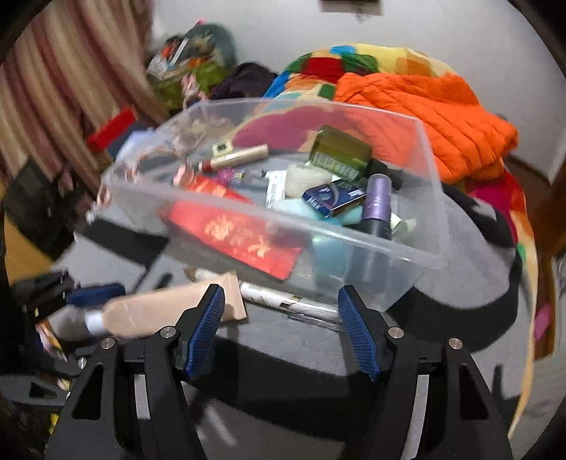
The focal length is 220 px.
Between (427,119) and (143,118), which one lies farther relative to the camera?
(143,118)

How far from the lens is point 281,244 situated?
10.7cm

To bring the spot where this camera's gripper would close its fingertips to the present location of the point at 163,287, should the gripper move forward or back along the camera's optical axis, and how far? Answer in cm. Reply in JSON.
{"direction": "forward", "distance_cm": 3.0}

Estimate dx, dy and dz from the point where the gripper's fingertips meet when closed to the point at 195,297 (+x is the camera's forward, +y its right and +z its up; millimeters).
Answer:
(4, -56, -5)

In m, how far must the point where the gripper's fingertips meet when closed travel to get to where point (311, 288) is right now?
0.024

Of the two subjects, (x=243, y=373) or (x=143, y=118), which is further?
(x=143, y=118)

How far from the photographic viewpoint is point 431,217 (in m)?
0.094

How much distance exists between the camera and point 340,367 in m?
0.109

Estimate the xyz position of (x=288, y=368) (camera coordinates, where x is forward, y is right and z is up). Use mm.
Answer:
(113, 6, -80)

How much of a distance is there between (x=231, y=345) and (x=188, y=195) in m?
0.095

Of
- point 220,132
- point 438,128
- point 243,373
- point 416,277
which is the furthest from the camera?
point 438,128

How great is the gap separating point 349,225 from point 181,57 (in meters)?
1.917

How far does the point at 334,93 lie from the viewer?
1.678 feet

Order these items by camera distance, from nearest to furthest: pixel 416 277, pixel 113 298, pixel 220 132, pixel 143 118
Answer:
pixel 416 277 → pixel 113 298 → pixel 220 132 → pixel 143 118

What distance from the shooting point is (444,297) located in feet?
0.404

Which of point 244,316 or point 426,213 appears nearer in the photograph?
point 426,213

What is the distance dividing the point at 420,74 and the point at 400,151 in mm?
664

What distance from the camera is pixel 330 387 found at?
102 millimetres

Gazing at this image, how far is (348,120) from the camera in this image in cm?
18.1

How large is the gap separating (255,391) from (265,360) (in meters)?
0.021

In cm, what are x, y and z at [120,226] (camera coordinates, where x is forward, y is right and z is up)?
(21.4, -19.0, 1.0)

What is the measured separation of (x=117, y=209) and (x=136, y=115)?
3.246ft

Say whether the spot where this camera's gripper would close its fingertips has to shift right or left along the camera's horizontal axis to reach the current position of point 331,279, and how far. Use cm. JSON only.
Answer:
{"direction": "right", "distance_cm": 2.8}

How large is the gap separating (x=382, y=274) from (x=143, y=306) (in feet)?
0.503

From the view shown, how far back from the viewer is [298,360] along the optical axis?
0.380 feet

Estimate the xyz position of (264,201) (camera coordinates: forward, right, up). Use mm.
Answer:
(203, -13, 31)

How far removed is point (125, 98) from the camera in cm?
117.1
